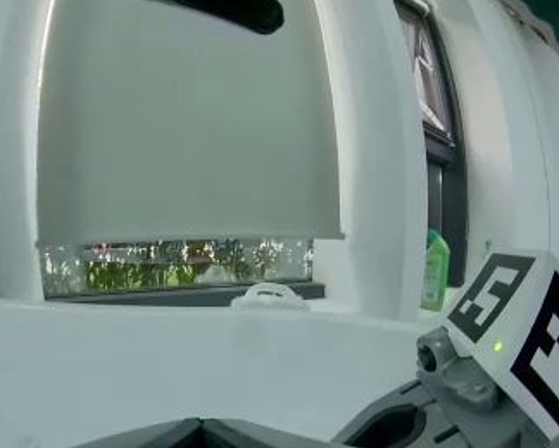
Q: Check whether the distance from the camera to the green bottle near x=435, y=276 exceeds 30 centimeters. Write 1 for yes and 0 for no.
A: 1
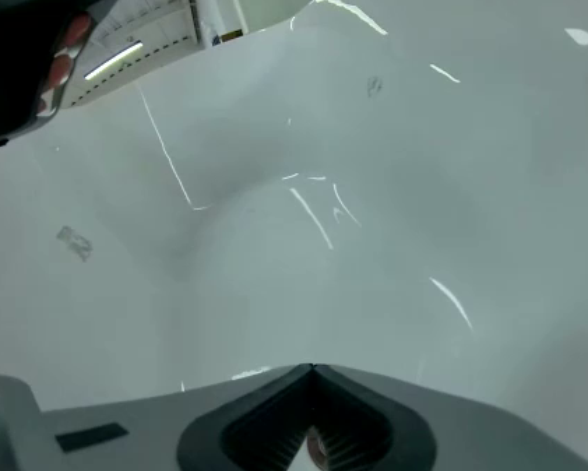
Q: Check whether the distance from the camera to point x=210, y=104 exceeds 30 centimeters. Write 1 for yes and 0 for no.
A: 1
